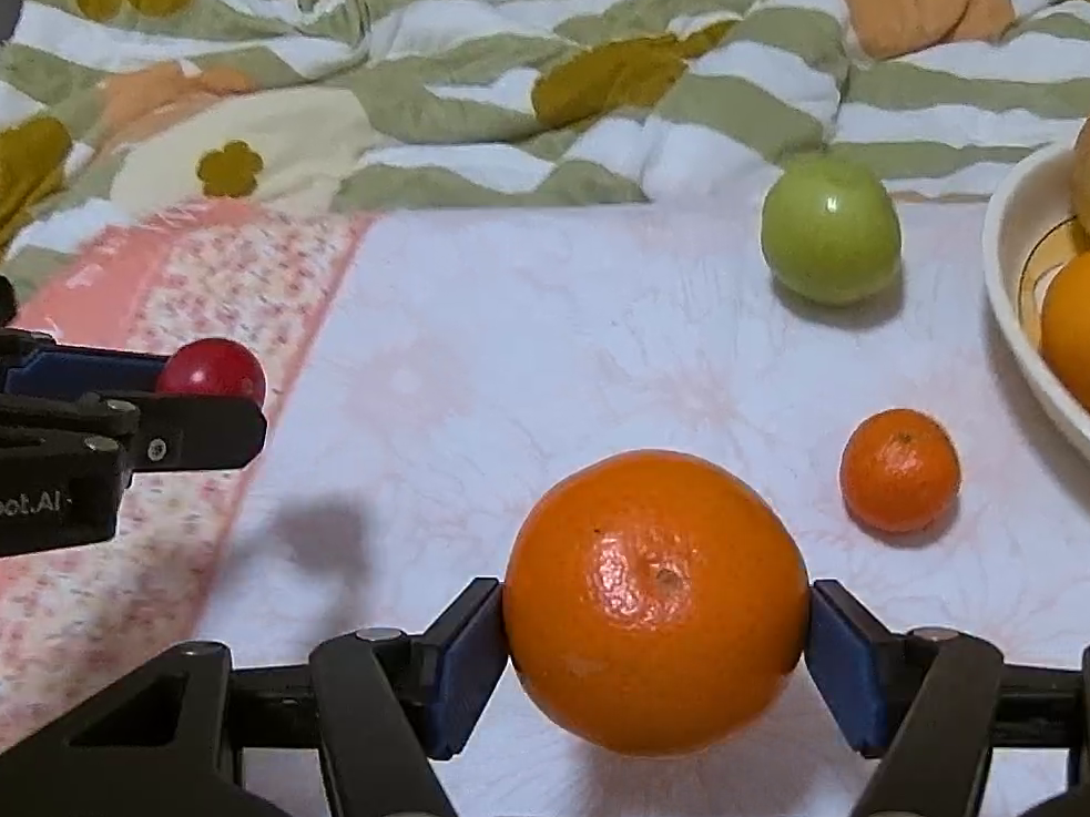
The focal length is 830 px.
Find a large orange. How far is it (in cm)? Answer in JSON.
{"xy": [653, 585], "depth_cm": 12.1}
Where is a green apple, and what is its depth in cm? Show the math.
Position in the image: (833, 240)
Endpoints: (831, 156), (831, 305)
Span in the image = 305 - 156 = 149 px
True span: about 5.3 cm
Distance = focal length * true span / span in the image = 830 * 5.3 / 149 = 29.5 cm
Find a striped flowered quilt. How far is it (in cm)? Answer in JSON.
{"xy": [561, 40], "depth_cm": 78.0}
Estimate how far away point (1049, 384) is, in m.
0.228
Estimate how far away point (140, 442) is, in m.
0.146
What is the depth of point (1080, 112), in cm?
67.4
